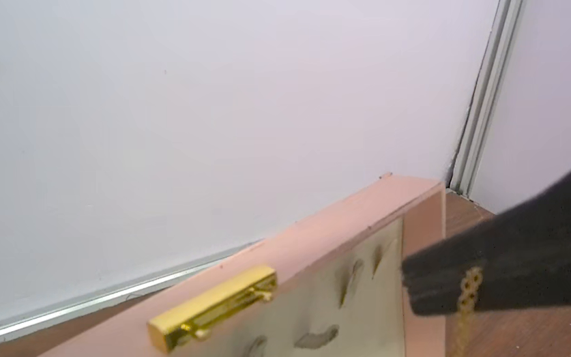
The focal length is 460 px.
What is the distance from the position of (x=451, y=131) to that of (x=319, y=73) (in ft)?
1.051

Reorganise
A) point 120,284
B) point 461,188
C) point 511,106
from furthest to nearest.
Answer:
point 461,188
point 511,106
point 120,284

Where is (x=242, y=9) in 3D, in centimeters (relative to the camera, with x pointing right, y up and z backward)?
(-3.8, 15.1, -46.6)

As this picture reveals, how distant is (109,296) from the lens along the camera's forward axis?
482 mm

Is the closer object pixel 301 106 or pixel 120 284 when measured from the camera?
pixel 120 284

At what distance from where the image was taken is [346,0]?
52.9 centimetres

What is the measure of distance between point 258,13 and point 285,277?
387mm

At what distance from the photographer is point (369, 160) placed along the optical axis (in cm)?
65.9

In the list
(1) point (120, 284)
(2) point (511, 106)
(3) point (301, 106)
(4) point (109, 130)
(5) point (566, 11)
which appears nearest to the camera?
(4) point (109, 130)

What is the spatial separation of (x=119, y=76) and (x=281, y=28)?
170 millimetres

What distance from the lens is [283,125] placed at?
0.546 meters

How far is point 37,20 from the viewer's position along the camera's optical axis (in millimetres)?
378

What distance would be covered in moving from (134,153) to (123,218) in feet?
0.216

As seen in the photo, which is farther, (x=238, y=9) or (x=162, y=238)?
(x=162, y=238)

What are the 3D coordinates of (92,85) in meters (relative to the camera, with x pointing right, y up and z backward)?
(-0.159, 0.071, -0.416)

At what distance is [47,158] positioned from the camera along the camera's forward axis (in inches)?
16.41

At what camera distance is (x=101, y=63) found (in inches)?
16.26

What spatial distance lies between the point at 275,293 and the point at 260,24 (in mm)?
393

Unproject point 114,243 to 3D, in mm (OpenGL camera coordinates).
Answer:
(-168, -63, -483)

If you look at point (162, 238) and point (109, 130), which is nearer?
point (109, 130)

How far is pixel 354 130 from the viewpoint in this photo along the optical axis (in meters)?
0.618

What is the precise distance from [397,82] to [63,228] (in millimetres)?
436

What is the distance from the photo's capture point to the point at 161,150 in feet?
1.549
